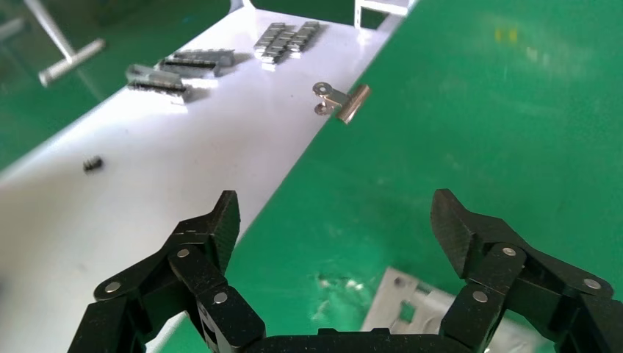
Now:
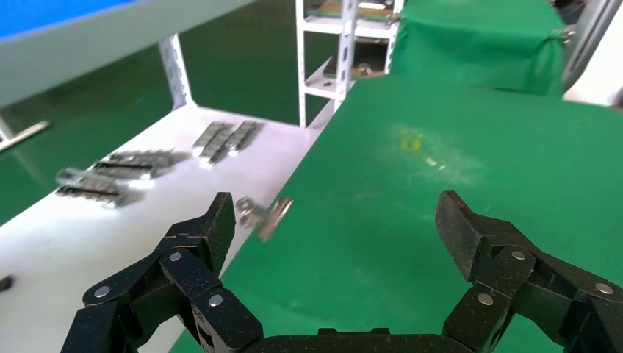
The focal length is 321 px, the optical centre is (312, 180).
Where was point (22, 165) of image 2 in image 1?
[85, 85]
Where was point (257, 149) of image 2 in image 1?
[321, 51]
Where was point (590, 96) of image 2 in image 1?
out of view
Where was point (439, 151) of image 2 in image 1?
[541, 41]
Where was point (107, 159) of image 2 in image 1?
[171, 57]
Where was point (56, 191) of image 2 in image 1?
[127, 85]
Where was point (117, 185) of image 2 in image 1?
[183, 82]
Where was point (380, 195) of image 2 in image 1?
[470, 85]
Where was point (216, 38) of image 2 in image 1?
out of view
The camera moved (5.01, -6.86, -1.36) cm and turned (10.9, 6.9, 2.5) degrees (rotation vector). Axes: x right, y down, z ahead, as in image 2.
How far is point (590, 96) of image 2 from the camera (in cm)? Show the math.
Match in image 1: out of view, so can't triangulate
Estimated depth: about 156.4 cm
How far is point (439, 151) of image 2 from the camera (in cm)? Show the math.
Match in image 1: (541, 41)
Lens distortion: small
Without the rotation = (541, 41) rotated by (-10.9, -6.9, -2.5) degrees = (472, 108)
Parallax in y = 108 - 151 = -43 px
Pixels from centre = 108 - 180 = -72 px
Depth = (focal length * move down - pixels from centre * move ahead) / parallax = (321 * (-6.86) - (-72) * (-1.36)) / (-43) = (-2202.06 - 97.92) / (-43) = -2299.98 / (-43) = 53.5 cm
